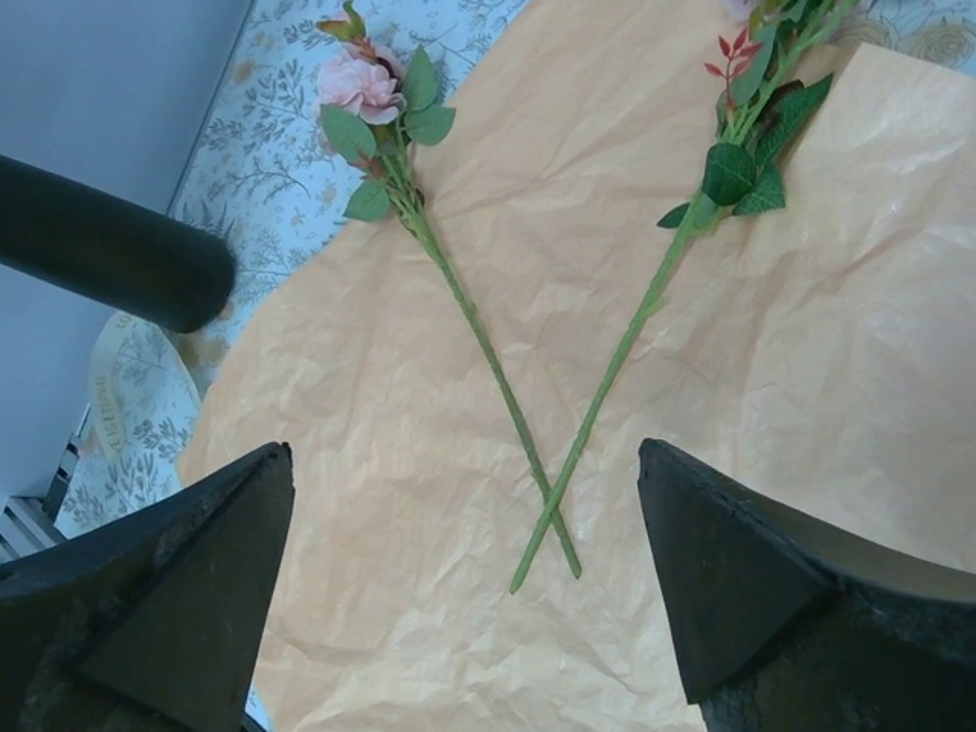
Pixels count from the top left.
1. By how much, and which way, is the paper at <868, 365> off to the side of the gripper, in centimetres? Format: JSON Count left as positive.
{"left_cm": -18.0}
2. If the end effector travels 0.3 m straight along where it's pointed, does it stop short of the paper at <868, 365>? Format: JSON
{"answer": false}
